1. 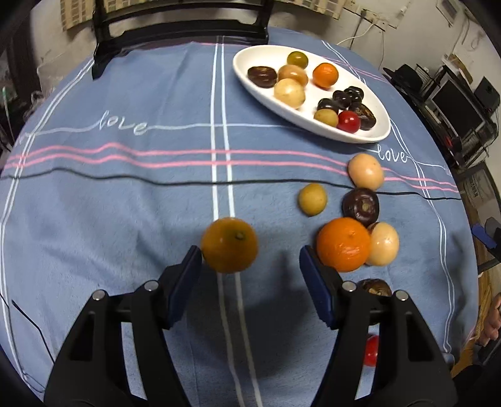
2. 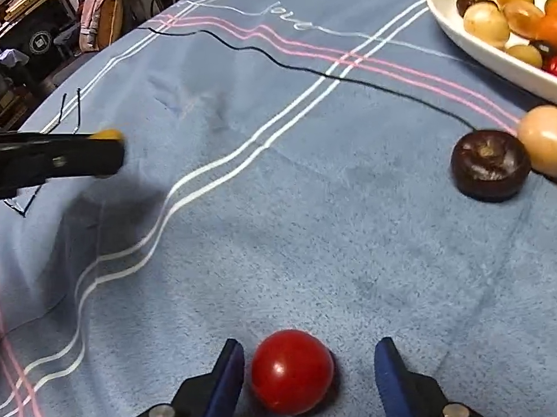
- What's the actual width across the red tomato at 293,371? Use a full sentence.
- The red tomato at 293,371 measures 0.029 metres across.
